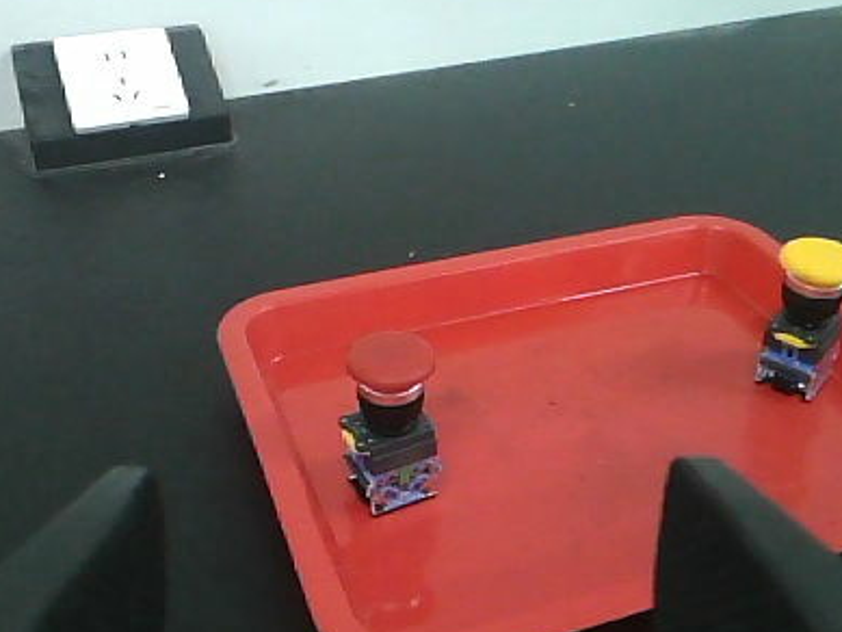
The gripper tips — how far from the red-capped button seen at (386, 362)? Answer: 13.1 inches
